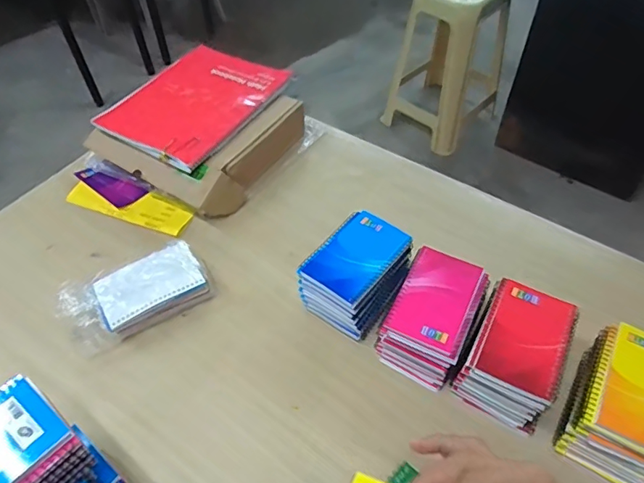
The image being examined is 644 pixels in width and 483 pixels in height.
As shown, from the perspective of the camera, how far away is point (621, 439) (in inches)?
19.50

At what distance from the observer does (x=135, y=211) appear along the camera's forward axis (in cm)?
82.4

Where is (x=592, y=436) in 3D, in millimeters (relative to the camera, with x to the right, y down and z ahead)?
(278, 201, 512)

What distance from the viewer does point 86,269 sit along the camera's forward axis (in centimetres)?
75.0

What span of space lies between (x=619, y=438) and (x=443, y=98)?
6.316ft

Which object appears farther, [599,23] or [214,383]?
[599,23]

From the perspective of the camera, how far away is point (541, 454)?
1.830 feet

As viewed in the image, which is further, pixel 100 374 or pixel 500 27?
pixel 500 27

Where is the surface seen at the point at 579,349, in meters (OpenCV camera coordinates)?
(0.320, 0.134, 0.618)

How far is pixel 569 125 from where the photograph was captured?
202.7 centimetres

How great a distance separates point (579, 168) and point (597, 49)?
0.461 meters

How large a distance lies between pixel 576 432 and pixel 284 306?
14.68 inches

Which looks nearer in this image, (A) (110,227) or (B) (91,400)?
(B) (91,400)

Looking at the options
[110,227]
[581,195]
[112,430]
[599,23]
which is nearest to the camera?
[112,430]

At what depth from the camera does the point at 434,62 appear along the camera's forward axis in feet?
8.653

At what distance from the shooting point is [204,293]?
0.699 metres

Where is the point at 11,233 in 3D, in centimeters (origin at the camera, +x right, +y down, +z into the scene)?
(-48.1, -1.2, 77.4)

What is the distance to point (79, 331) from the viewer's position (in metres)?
0.654

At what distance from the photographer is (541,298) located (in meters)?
0.590

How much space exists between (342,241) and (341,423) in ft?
0.735

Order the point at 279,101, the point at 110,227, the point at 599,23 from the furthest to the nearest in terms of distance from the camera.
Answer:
the point at 599,23 > the point at 279,101 > the point at 110,227

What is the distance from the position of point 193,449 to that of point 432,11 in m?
2.032

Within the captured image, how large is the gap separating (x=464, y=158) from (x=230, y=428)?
6.503 feet
